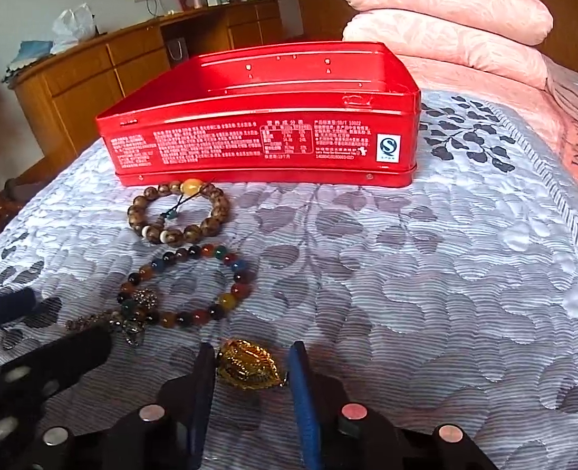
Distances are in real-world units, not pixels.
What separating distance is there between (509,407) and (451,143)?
23.4 centimetres

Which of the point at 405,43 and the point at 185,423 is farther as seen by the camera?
the point at 405,43

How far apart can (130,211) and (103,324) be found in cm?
9.4

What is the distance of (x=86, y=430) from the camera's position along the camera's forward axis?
0.336 feet

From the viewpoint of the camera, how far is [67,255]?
19.6 cm

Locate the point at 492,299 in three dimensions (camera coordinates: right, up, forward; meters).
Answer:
(0.105, -0.030, 0.140)

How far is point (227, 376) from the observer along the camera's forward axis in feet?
0.385

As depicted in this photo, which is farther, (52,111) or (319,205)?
(52,111)

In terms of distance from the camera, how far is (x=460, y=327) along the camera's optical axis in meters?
0.132

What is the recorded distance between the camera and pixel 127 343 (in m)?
0.139

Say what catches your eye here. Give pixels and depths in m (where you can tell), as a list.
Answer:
- multicolored bead bracelet (188, 286)
- quilted bedspread (436, 289): 0.148 m
- brown wooden bead bracelet (175, 213)
- wooden cabinet (105, 68): 1.291 m
- gold pendant (248, 369): 0.118 m
- red tin (262, 141): 0.212 m

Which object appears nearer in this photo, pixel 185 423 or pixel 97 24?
pixel 185 423

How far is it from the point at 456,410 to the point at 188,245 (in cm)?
16.9

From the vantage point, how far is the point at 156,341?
140 millimetres

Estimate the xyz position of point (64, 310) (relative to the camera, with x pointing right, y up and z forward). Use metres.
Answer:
(-0.134, -0.043, 0.157)

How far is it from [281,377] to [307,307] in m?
0.038

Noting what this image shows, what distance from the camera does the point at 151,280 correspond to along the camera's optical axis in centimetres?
17.0

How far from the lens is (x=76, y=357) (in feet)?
0.307
